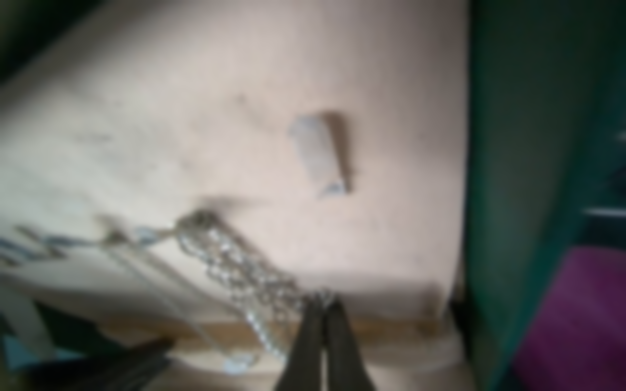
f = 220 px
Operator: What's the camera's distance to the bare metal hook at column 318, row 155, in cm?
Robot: about 5.1 cm
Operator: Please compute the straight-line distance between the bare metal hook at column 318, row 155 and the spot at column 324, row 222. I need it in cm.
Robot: about 2.1 cm
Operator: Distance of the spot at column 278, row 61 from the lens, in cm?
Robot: about 4.1 cm
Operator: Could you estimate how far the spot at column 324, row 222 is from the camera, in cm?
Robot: about 6.4 cm
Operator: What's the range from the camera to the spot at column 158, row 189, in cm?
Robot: about 6.2 cm
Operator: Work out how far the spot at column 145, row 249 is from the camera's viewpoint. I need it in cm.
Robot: about 8.1 cm
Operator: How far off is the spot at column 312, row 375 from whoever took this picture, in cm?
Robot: about 6.1 cm
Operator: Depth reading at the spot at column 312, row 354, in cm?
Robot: about 6.8 cm
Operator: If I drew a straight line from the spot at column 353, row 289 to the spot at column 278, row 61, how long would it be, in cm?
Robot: about 7.4 cm
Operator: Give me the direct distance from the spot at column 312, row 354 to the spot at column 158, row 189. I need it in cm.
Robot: about 6.5 cm
